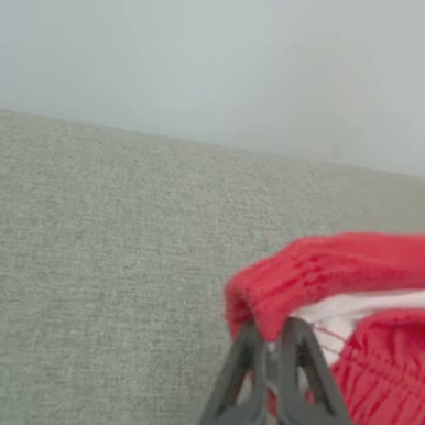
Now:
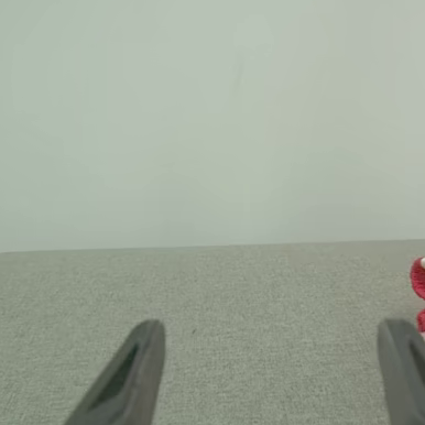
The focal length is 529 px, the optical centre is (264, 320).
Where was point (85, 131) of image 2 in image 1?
out of view
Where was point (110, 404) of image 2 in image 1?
on the gripper
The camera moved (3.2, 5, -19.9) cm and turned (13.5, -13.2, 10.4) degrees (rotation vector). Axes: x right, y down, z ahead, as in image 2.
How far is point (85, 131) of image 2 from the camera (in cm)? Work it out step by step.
Same point in image 1: out of view, so can't triangulate
Estimated depth ~ 55.0 cm
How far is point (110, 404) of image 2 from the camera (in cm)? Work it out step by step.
Same point in image 1: it moves with the camera, so can't triangulate
Estimated depth ~ 8.1 cm
